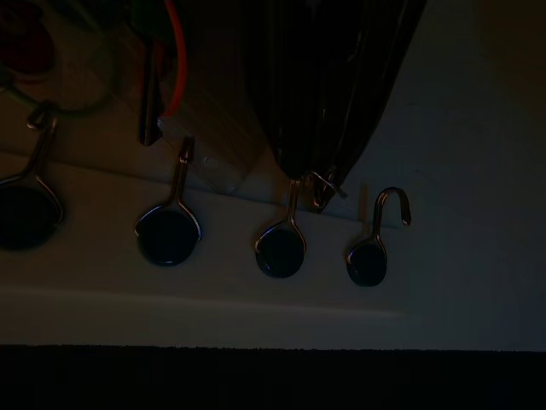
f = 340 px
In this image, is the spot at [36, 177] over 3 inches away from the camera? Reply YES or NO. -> YES
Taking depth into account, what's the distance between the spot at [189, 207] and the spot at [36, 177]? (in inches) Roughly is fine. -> 2
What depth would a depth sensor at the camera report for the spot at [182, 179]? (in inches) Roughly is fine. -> 5
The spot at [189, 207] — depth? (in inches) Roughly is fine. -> 5
